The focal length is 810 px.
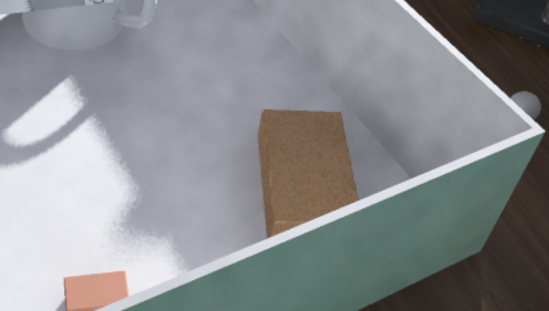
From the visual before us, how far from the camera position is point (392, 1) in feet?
1.82

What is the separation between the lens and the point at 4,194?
21.39 inches

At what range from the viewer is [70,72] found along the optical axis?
63.1 cm

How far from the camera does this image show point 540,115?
676 mm

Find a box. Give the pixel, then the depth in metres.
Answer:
[302,167], 0.556 metres

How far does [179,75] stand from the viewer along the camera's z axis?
2.119 ft

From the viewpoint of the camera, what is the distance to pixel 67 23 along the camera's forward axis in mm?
627

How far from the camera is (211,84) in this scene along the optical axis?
25.35 inches

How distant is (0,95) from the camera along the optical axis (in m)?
0.60
